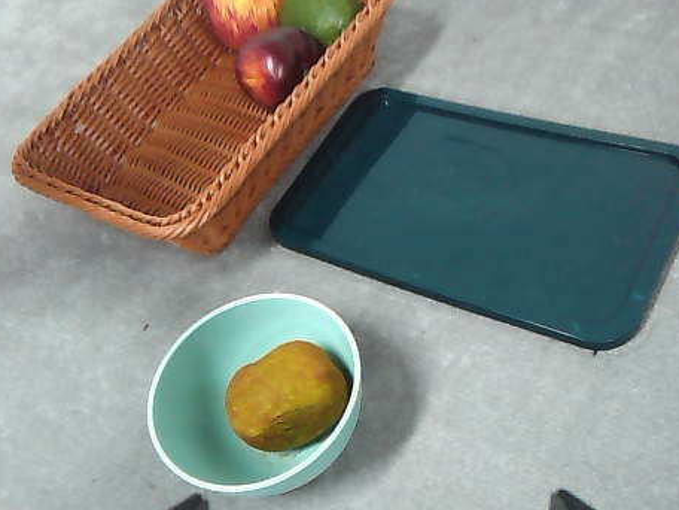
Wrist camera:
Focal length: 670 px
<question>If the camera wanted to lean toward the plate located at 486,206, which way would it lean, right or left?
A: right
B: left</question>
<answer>A</answer>
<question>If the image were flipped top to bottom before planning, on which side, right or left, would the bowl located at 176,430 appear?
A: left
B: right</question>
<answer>A</answer>
